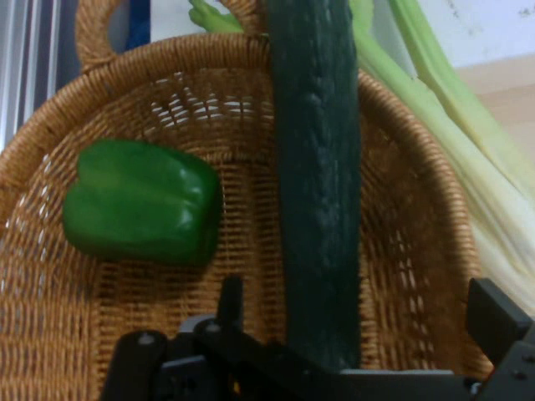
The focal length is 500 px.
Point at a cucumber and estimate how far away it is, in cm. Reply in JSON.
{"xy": [318, 167], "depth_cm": 23.1}
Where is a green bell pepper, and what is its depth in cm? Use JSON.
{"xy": [143, 201], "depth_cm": 26.6}
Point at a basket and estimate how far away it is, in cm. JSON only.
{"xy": [418, 251], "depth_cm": 26.4}
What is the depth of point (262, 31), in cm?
26.4
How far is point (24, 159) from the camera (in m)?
0.289
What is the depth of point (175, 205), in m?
0.264
